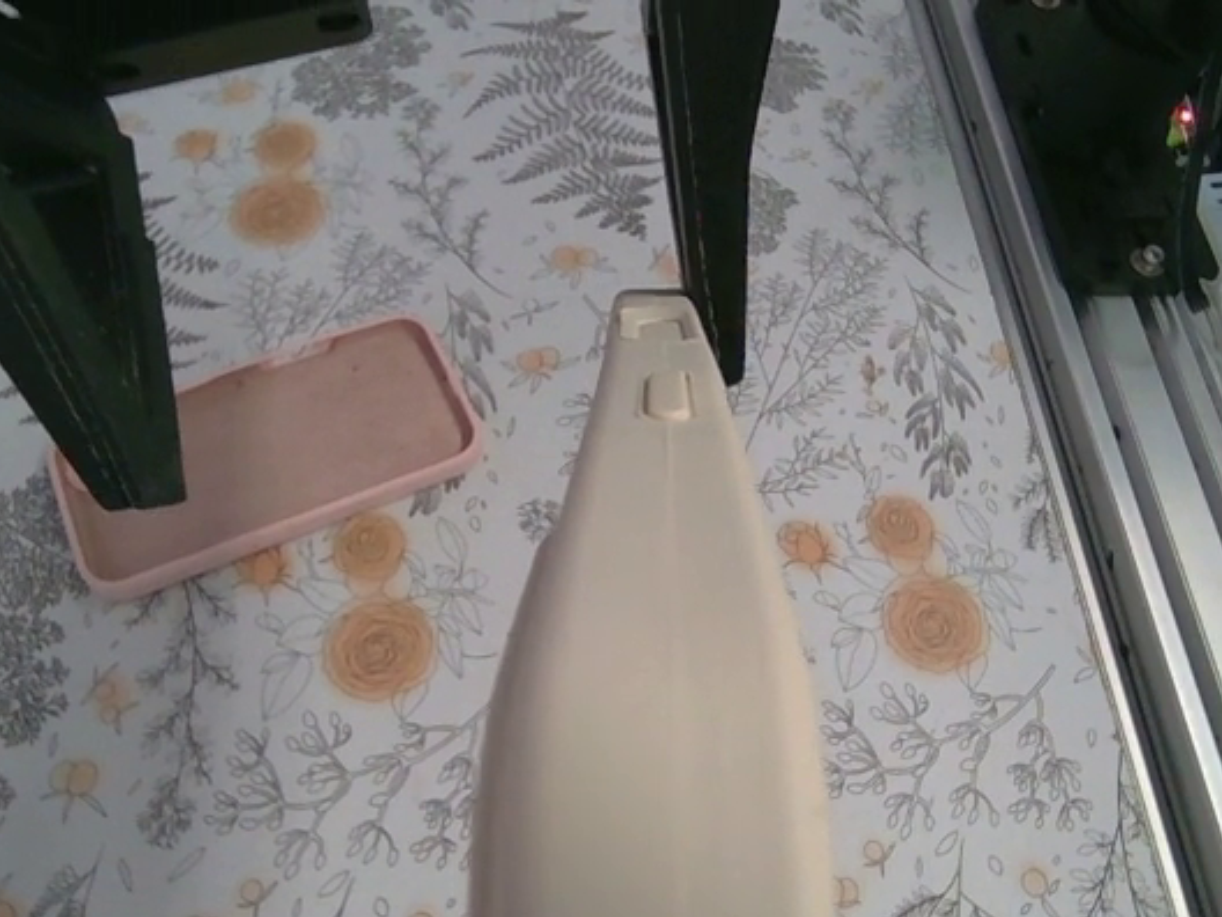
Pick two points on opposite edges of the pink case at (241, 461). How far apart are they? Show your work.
Real size: about 15.6 cm
Endpoints: (66, 529), (459, 378)
Size in the image = sqrt((459 - 66)^2 + (529 - 378)^2) = 421 px
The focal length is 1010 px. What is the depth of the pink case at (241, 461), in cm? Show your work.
Depth = focal length * real size / size in the image = 1010 * 15.6 / 421 = 37.4 cm
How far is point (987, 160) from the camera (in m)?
0.484
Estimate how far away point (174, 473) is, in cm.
16.7
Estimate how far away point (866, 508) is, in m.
0.395
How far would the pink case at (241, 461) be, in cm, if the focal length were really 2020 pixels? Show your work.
Depth = focal length * real size / size in the image = 2020 * 15.6 / 421 = 74.9 cm
